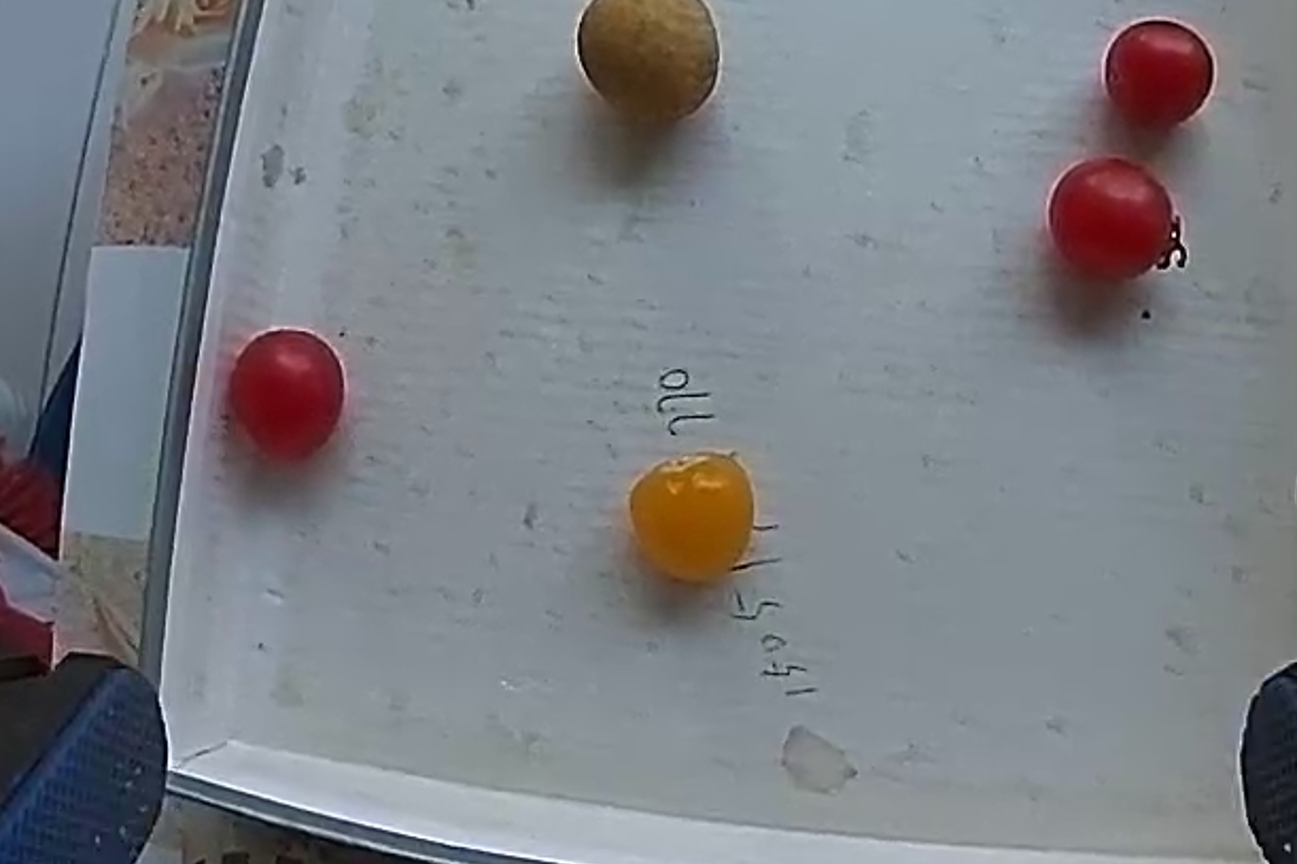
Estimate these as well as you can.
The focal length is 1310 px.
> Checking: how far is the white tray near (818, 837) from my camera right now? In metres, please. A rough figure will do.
Close to 0.22 m.
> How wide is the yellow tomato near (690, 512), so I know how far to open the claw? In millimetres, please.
About 22 mm across.
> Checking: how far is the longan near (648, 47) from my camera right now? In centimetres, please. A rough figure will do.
Looks like 23 cm.
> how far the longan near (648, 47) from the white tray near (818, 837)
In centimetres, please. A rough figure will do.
Straight line: 15 cm.
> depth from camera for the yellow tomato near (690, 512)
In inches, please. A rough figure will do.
9 in from the camera.
